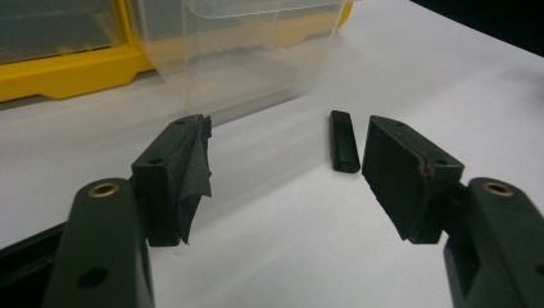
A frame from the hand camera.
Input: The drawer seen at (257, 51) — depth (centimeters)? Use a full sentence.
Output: The drawer seen at (257, 51) appears at a camera distance of 16.9 centimeters.
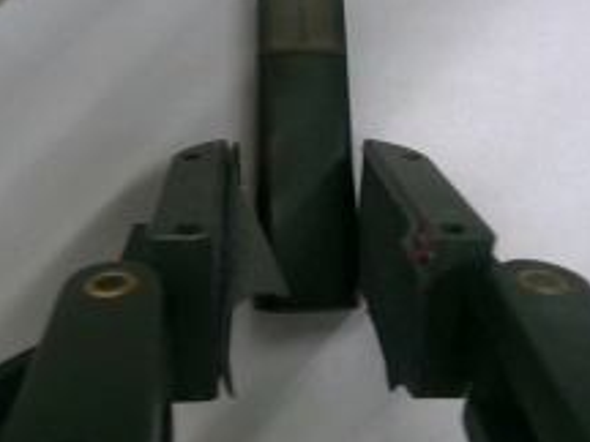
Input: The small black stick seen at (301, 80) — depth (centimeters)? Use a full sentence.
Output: The small black stick seen at (301, 80) appears at a camera distance of 10.1 centimeters.
